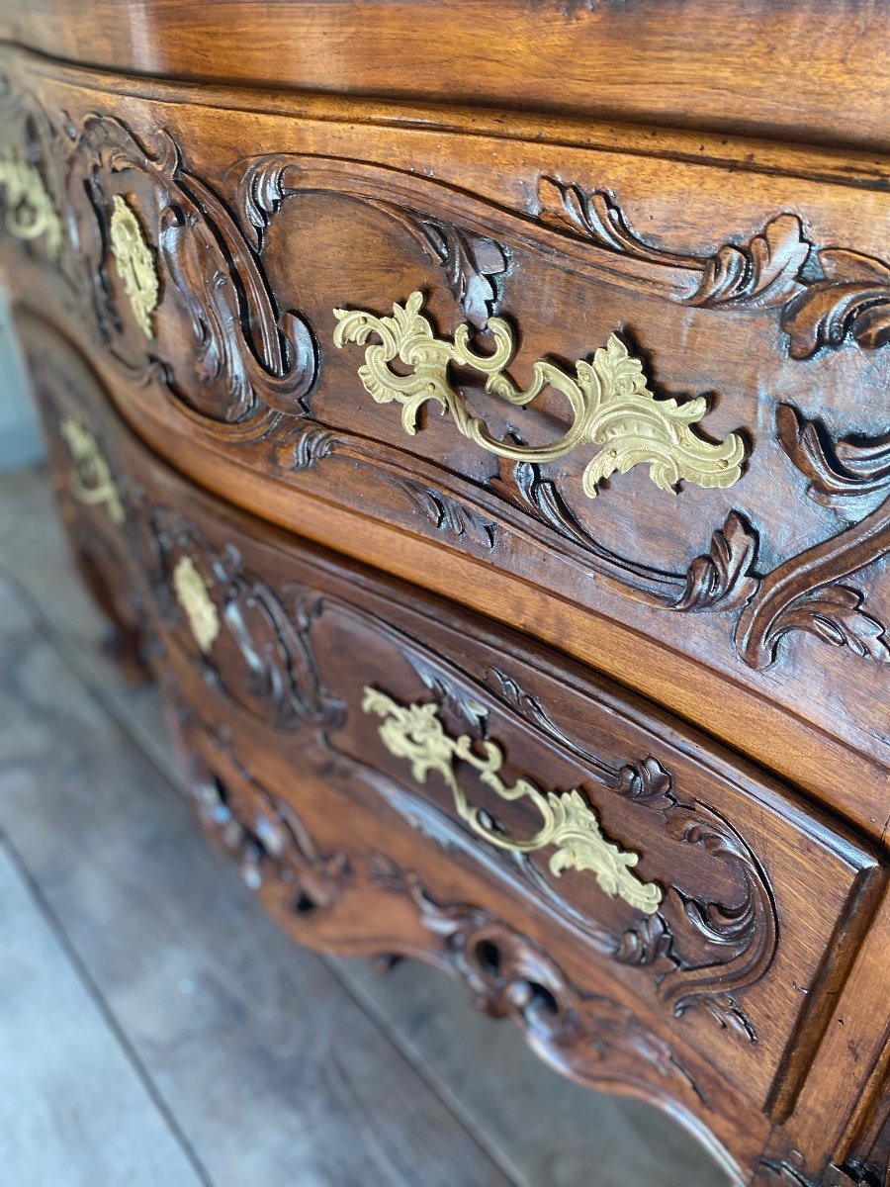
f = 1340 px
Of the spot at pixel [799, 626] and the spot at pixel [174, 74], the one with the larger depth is the spot at pixel [174, 74].
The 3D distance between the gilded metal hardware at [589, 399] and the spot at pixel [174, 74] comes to 24.8 cm.
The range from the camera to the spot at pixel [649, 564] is 55.1 cm.
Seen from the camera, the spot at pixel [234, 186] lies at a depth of 59.6 cm.
